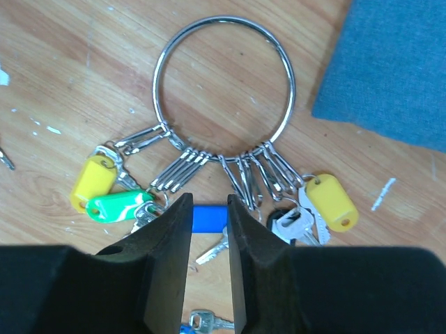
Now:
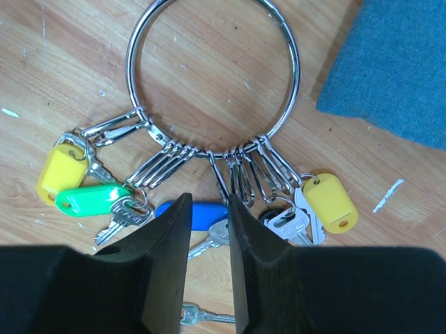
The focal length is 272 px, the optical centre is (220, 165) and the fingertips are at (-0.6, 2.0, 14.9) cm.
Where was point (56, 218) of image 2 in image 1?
[85, 225]
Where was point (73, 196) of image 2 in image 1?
[102, 203]
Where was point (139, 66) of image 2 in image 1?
[163, 87]
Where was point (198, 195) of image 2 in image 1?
[212, 199]
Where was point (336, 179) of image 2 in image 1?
[334, 179]
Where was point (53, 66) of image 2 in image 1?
[92, 90]
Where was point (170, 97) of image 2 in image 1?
[188, 112]
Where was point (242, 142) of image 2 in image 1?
[250, 148]
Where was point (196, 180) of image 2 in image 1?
[211, 185]
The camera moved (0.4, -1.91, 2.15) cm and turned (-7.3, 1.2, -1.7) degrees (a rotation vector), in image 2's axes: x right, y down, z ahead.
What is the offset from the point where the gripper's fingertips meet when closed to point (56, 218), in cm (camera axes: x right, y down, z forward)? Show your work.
Match in image 1: (85, 225)
Lens distortion: small
Corrected for the turn = (85, 225) rotated by (7.3, -1.2, 1.7) degrees = (79, 186)
Disparity in y = 186 - 218 = -32 px
Pixels from centre = 186 - 165 = 21 px
Depth = (focal length × move down - pixels from centre × move ahead) / disparity = (272 × (-1.91) - 21 × 2.15) / (-32) = (-519.52 - 45.15) / (-32) = -564.67 / (-32) = 17.6 cm
Right of the camera = (x - centre x) × depth / focal length = (56 - 220) × 17.6 / 272 = -10.6 cm
Down from the camera = (y - centre y) × depth / focal length = (218 - 165) × 17.6 / 272 = 3.4 cm
Offset = (right, down, depth) - fingertips = (-10.6, 3.4, 17.6) - (-0.6, 2.0, 14.9) = (-10.0, 1.4, 2.7) cm
If I closed now, would that point be between the fingertips? no
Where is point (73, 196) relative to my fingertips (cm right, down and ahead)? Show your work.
Match in image 1: (102, 203)
Lens distortion: small
Corrected for the turn = (102, 203) rotated by (7.3, -1.2, 1.7) degrees = (96, 165)
Disparity in y = 165 - 196 = -31 px
Pixels from centre = 165 - 165 = 0 px
Depth = (focal length × move down - pixels from centre × move ahead) / disparity = (272 × (-1.91) - 0 × 2.15) / (-31) = (-519.52 - 0) / (-31) = -519.52 / (-31) = 16.8 cm
Right of the camera = (x - centre x) × depth / focal length = (73 - 220) × 16.8 / 272 = -9.1 cm
Down from the camera = (y - centre y) × depth / focal length = (196 - 165) × 16.8 / 272 = 1.9 cm
Offset = (right, down, depth) - fingertips = (-9.1, 1.9, 16.8) - (-0.6, 2.0, 14.9) = (-8.5, -0.1, 1.9) cm
If I closed now, would that point be between the fingertips? no
